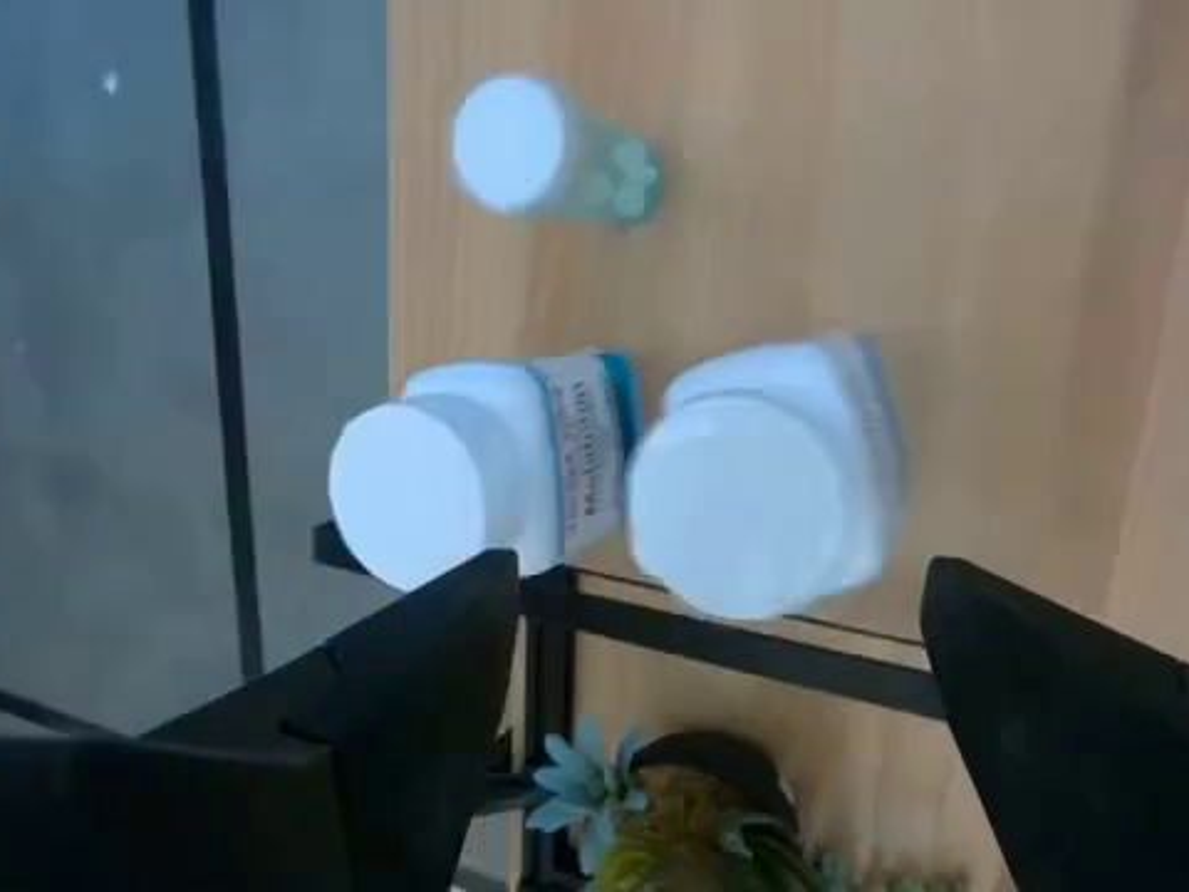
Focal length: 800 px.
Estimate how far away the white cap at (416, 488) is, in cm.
16.8
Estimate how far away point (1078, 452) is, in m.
0.320
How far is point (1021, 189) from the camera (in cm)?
18.1
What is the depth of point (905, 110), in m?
0.187
